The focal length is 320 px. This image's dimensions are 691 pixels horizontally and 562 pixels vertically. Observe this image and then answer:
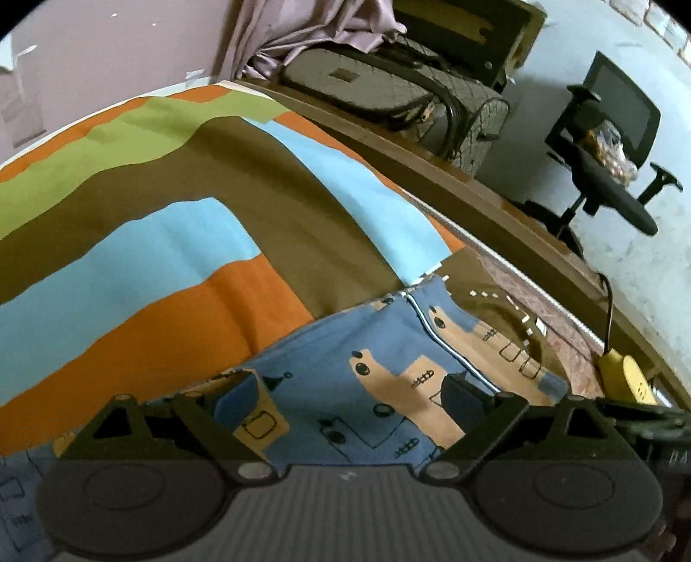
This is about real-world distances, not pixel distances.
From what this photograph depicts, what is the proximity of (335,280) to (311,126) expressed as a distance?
0.510ft

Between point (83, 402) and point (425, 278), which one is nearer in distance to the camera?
point (83, 402)

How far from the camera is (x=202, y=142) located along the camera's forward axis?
0.706ft

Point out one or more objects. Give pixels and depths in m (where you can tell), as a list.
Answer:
- wooden bed rail (497, 203): 0.328 m
- striped bedsheet (173, 242): 0.170 m
- office chair (609, 189): 0.764 m
- yellow power strip (626, 376)
- blue pants (380, 359): 0.171 m

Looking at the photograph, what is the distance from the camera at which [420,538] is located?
0.039 meters

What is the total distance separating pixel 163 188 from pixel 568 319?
1.405ft

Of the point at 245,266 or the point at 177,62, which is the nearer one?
the point at 245,266

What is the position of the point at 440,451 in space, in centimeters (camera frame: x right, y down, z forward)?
(4.6, 7.7, 14.4)

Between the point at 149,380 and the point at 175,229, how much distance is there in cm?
9.5

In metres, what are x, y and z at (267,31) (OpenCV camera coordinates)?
(-0.115, -0.378, 0.329)

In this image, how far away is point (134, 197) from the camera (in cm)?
17.5

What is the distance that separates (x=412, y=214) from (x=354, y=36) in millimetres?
386

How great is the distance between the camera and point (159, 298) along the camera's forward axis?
0.150 meters

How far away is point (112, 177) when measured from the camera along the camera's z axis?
17.7cm

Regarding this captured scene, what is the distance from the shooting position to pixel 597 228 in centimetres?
136.6

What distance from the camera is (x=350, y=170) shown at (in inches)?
8.97

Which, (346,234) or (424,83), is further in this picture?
(424,83)

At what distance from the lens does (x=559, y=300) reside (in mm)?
336
